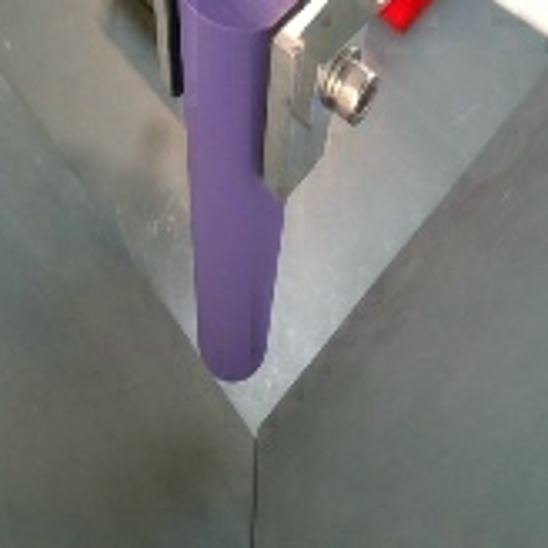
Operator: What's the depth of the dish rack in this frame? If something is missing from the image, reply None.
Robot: None
Operator: From this vantage point, how far off is pixel [432, 258]?
Robot: 14.5 inches
Operator: Can you see the purple peg? (yes/no)
Robot: yes
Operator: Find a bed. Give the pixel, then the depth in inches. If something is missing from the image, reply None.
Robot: None
